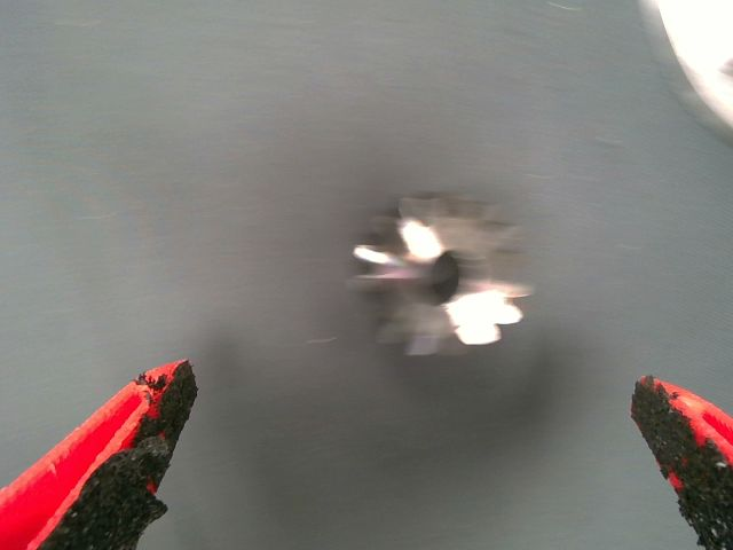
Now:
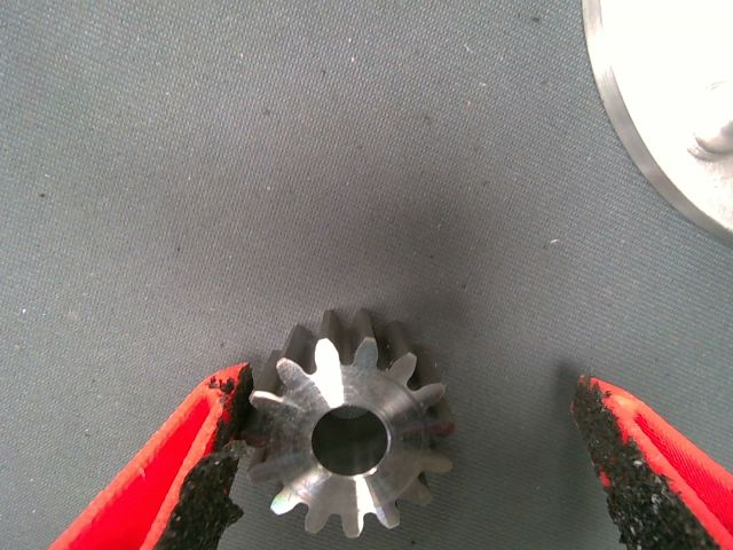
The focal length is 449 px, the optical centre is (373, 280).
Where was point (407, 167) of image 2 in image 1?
[505, 71]
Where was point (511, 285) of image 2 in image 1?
[577, 173]
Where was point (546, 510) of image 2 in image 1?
[590, 360]
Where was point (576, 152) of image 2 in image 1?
[633, 68]
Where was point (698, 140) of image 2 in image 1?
[729, 59]
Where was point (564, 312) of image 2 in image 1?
[614, 197]
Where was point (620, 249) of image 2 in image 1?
[659, 148]
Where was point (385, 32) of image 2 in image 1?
out of view
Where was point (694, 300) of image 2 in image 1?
[711, 194]
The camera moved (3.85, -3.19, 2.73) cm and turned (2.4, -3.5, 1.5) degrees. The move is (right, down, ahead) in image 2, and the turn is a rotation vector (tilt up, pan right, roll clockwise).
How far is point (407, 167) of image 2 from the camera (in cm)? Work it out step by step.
In image 1: (505, 71)
Lens distortion: small
With the camera's turn undone = (505, 71) rotated by (-2.4, 3.5, -1.5) degrees = (527, 86)
Disparity in x = 527 - 407 = 120 px
Pixels from centre = 527 - 373 = 154 px
Depth = (focal length · move right - pixels from centre · move ahead) / disparity = (449 · 3.85 - 154 · 2.73) / 120 = (1728.65 - 420.42) / 120 = 1308.23 / 120 = 10.9 cm
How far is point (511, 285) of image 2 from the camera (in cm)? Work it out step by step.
In image 1: (577, 173)
Lens distortion: small
With the camera's turn undone = (577, 173) rotated by (-2.4, 3.5, -1.5) degrees = (606, 184)
Disparity in y = 184 - 285 = -101 px
Pixels from centre = 184 - 280 = -96 px
Depth = (focal length · move down - pixels from centre · move ahead) / disparity = (449 · (-3.19) - (-96) · 2.73) / (-101) = (-1432.31 - (-262.08)) / (-101) = -1170.23 / (-101) = 11.6 cm
